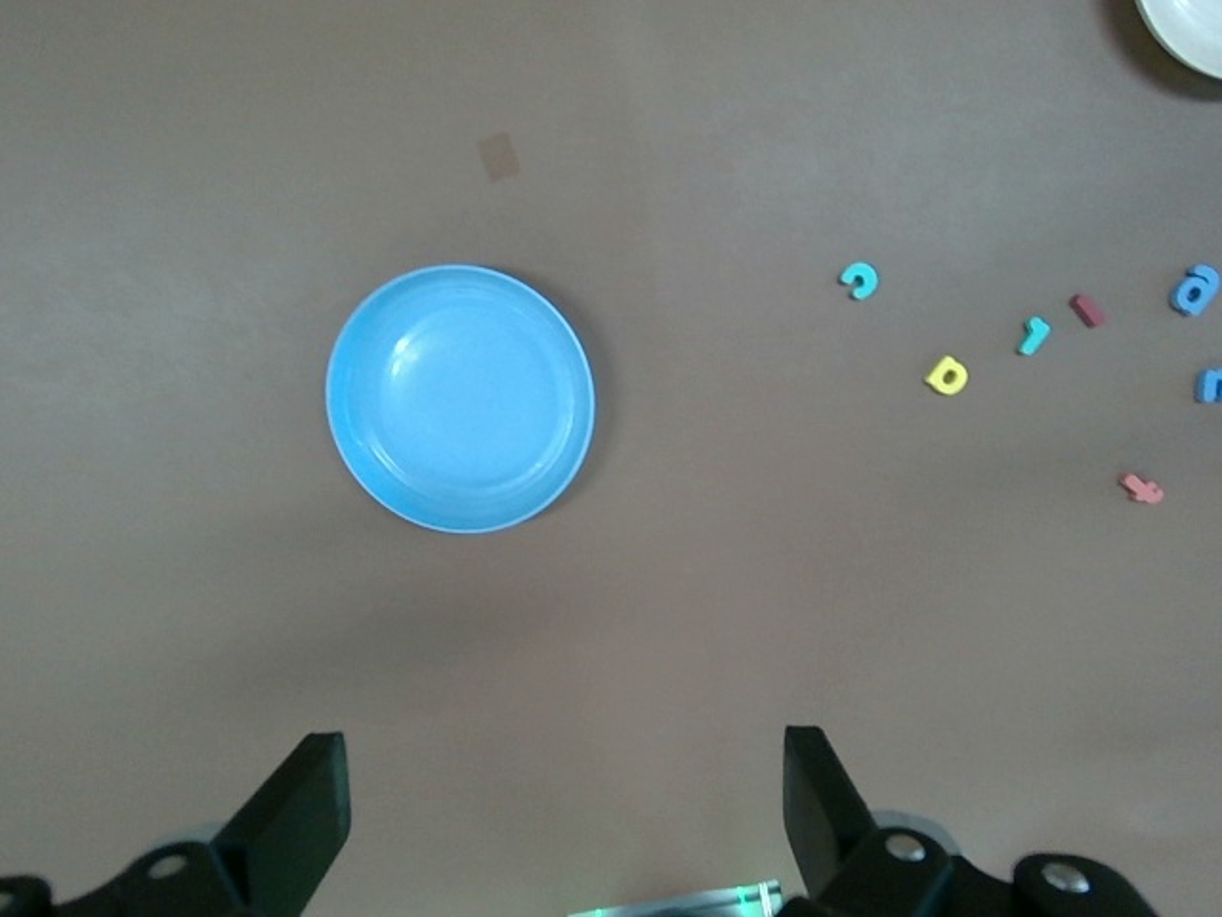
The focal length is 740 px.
Side to side, the width of the blue plate is about 8 inches.
